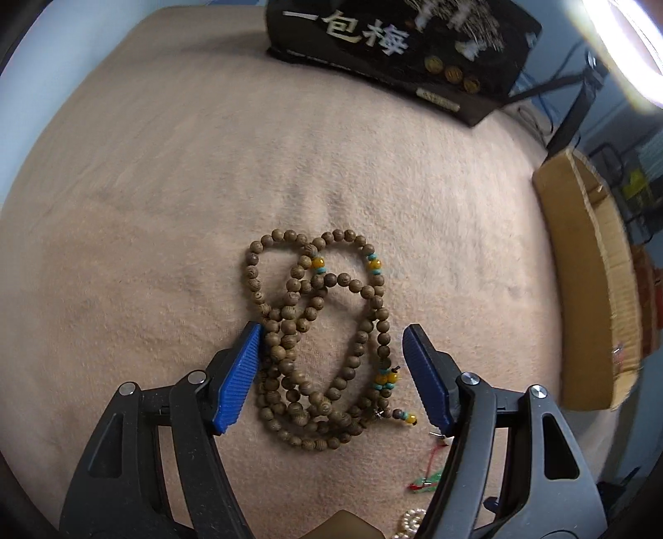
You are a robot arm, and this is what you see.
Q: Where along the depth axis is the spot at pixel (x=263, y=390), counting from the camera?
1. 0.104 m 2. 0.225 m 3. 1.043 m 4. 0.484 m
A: 1
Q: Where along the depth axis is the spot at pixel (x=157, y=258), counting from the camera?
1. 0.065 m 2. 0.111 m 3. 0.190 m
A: 2
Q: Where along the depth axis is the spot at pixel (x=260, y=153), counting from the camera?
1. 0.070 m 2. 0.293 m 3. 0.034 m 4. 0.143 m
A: 4
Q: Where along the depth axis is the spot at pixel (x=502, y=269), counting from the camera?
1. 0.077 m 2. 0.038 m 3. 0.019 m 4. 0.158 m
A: 4
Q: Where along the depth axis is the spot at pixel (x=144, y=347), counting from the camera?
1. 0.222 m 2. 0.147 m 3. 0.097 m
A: 3
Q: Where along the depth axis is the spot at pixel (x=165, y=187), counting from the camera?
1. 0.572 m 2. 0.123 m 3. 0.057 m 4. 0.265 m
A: 2
